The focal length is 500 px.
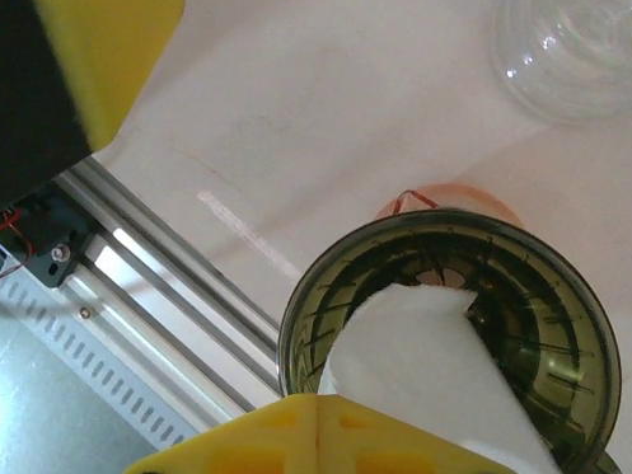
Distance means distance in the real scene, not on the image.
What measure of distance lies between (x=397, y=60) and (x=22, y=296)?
0.347m

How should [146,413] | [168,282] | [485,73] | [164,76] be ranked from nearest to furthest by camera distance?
[485,73]
[164,76]
[168,282]
[146,413]

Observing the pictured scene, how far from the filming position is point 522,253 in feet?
0.501

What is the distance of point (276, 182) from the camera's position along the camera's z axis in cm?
33.6

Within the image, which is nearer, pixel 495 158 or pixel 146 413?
pixel 495 158

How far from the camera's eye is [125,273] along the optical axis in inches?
14.89

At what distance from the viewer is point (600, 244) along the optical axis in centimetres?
29.0

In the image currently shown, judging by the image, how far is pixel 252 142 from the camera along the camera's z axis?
0.336m

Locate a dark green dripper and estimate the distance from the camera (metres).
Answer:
(570, 317), 0.155 metres

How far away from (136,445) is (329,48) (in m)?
0.340

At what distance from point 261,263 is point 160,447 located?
178 millimetres

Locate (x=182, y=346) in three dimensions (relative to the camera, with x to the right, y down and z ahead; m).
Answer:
(-0.101, 0.082, 0.375)

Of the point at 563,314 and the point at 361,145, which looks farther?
the point at 361,145

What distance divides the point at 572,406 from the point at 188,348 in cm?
28.1

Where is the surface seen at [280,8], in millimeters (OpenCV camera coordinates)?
(-23, -146, 319)

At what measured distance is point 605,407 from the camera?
0.485ft

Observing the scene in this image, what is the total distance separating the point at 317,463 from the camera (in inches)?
2.59

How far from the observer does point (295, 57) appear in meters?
0.320

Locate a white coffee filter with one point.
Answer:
[443,367]
